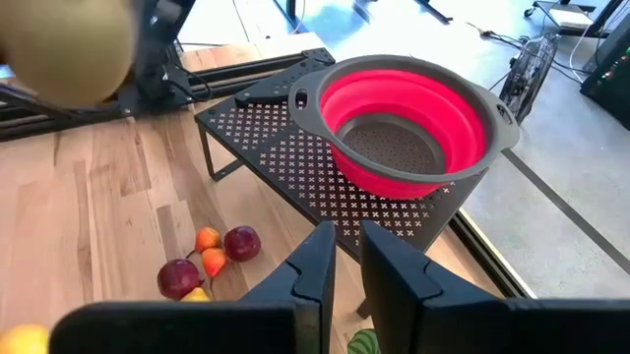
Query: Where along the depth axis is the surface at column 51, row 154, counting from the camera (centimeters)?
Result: 51.3cm
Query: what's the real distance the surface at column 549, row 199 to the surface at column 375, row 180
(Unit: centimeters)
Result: 180.9cm
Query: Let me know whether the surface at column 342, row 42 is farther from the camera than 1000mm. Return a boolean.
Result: true
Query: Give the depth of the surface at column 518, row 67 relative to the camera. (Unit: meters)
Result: 1.621m
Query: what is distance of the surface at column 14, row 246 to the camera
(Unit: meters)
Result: 0.416m
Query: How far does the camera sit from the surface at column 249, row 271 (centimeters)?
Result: 42.9cm
